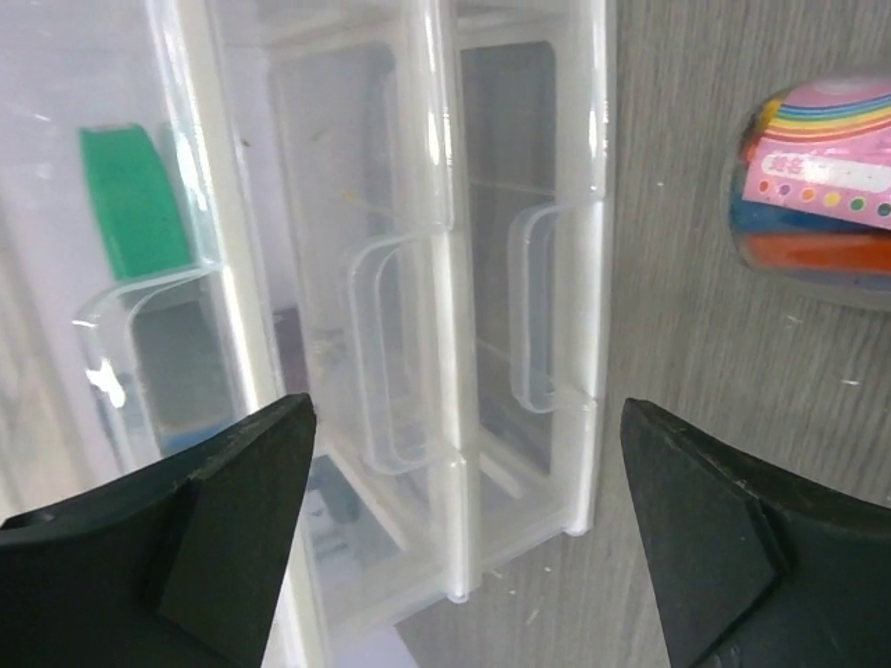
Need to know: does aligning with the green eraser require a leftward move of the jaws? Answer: yes
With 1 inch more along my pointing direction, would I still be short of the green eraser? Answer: yes
